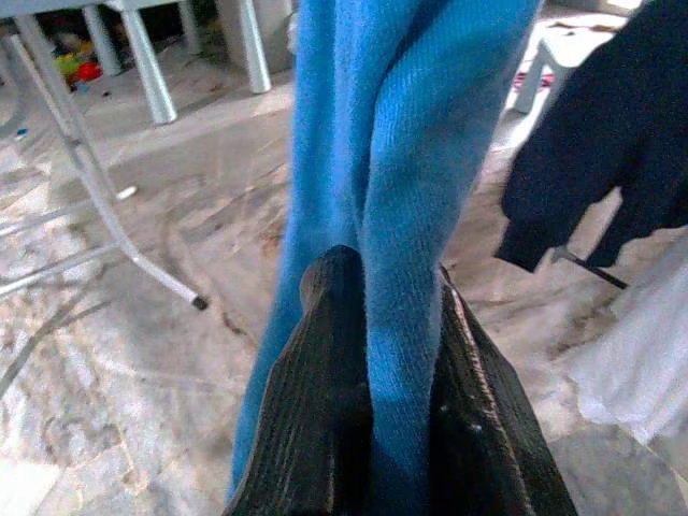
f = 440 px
Tell me the distance between the camera and the spot at pixel column 143, row 428.
a: 48.7 centimeters b: 85.6 centimeters
Answer: b
How far is the spot at pixel column 116, row 289 from where the picture was taken?
a: 71.2 centimeters b: 110.2 centimeters
Answer: b
Is the spot at pixel column 112, row 320 nearer than 230 centimeters to the camera or not?
a: Yes b: No
Answer: a
From the camera, how far is the spot at pixel column 165, row 340?
a: 265.0 centimeters b: 162.0 centimeters c: 99.1 centimeters
Answer: c
dist the spot at pixel column 601, row 248 to the spot at pixel column 116, row 289?
a: 71.2 centimeters b: 106.5 centimeters
Answer: b
whats closer to the camera the spot at pixel column 448, row 340 or the spot at pixel column 605, row 440
a: the spot at pixel column 448, row 340 b: the spot at pixel column 605, row 440
Answer: a
Camera-to-spot at pixel column 601, row 248 range?
a: 109.4 centimeters b: 42.2 centimeters c: 176.2 centimeters d: 68.0 centimeters
Answer: d
